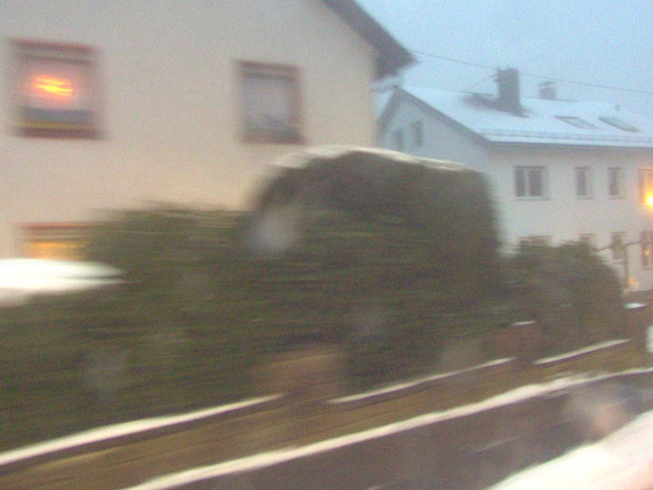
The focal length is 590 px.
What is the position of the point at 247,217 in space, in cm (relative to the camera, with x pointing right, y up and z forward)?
(-63, 21, 467)

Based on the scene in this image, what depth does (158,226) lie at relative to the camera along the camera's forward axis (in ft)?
31.4

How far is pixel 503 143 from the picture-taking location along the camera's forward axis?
76.7 ft

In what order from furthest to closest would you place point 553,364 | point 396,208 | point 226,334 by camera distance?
point 553,364, point 396,208, point 226,334

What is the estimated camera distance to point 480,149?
24.2 m

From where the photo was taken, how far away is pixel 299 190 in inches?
228

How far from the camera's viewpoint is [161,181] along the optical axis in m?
9.72

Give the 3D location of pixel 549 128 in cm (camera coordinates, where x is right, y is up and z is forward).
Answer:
(945, 474, 2599)

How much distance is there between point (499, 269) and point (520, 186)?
2161 cm

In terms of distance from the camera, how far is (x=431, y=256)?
5.92m

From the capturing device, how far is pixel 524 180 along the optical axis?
2751 cm

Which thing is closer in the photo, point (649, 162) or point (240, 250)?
point (240, 250)

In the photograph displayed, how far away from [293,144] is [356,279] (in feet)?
20.3

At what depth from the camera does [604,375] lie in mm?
8100

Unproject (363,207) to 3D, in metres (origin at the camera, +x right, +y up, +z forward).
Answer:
(0.33, 0.33, 5.48)

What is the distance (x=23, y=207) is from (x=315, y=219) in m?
5.80

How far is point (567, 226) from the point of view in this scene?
83.3 ft

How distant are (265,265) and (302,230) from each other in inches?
21.8

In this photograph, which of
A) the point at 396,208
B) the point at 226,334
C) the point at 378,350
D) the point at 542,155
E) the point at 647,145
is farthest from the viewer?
the point at 647,145

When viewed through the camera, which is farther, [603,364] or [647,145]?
[647,145]

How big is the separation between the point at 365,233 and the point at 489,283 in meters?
2.19

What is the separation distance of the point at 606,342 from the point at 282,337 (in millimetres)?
5869

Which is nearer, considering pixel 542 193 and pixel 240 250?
pixel 240 250
